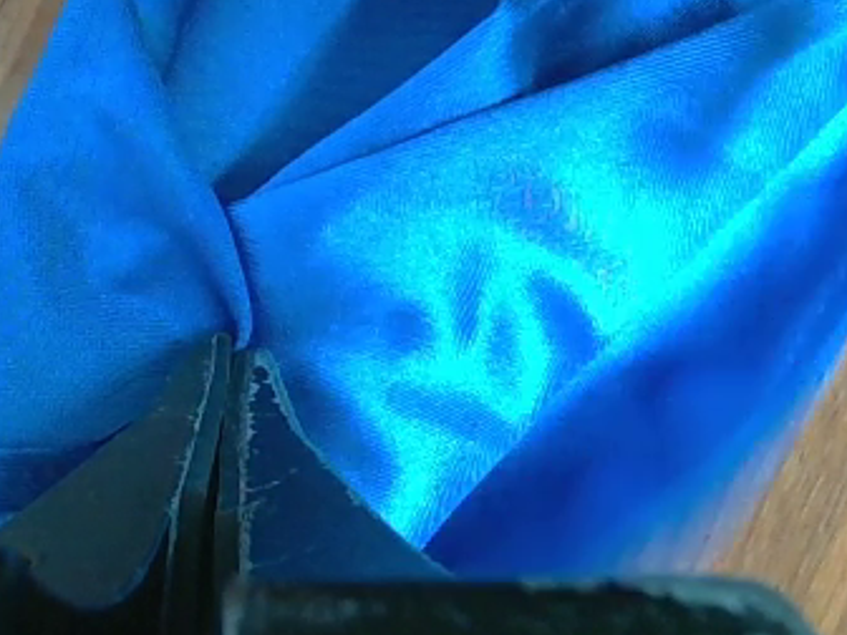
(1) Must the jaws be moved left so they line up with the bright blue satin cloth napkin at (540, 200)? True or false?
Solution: false
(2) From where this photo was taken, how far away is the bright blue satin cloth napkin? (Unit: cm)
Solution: 14.8 centimetres
